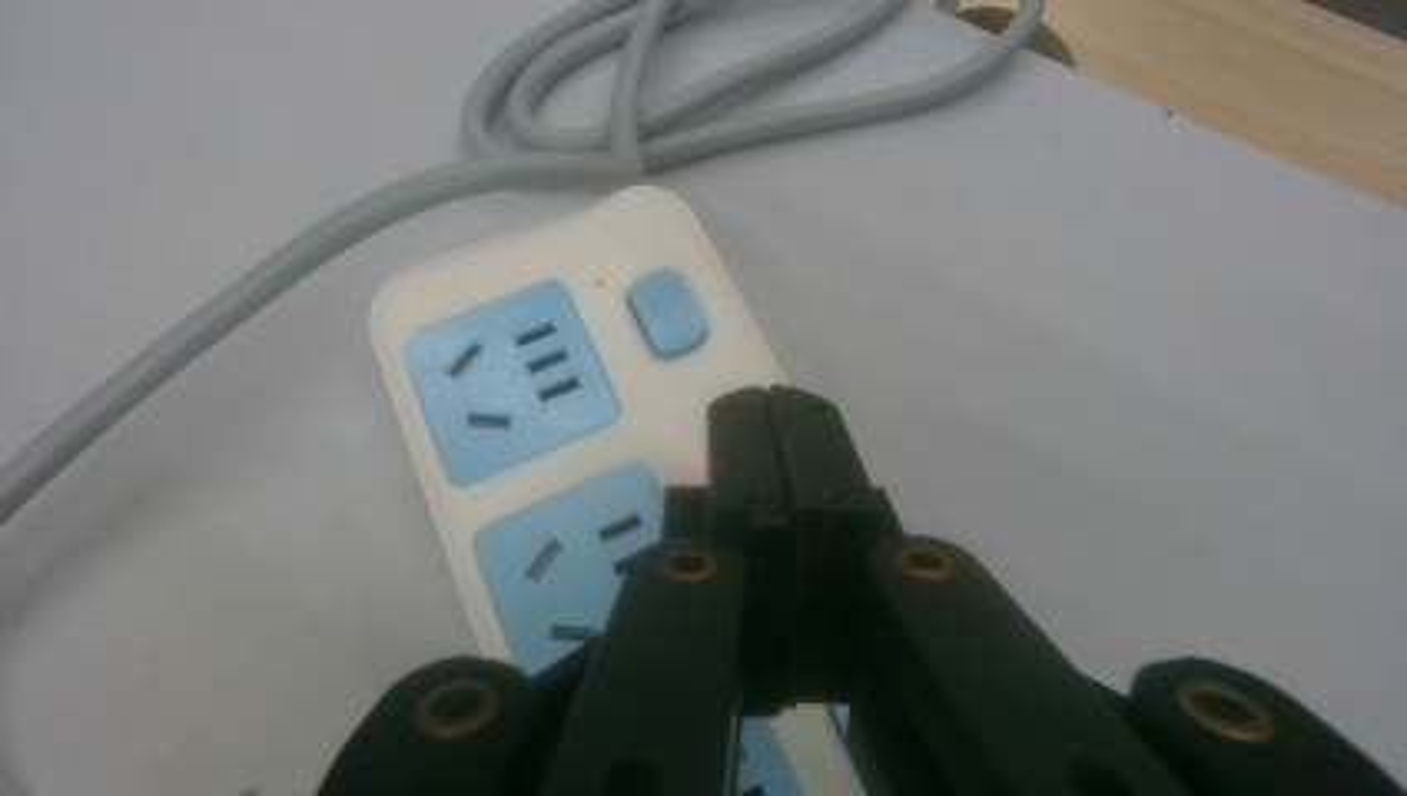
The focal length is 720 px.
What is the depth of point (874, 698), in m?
0.07
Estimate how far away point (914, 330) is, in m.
0.18
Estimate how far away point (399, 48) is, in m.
0.20
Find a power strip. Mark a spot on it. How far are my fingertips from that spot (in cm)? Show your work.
Where the fingertips would meet: at (759, 439), depth ≈ 11.2 cm
Power strip: at (569, 336), depth ≈ 14.2 cm
Ahead = object depth - fingertip depth = 14.2 - 11.2 = 3.0 cm
Right of the fingertips ≈ -3.5 cm
Down from the fingertips ≈ -1.8 cm
Distance = sqrt(ahead^2 + right^2 + down^2) = sqrt(3.0^2 + (-3.5)^2 + (-1.8)^2) = 4.9 cm
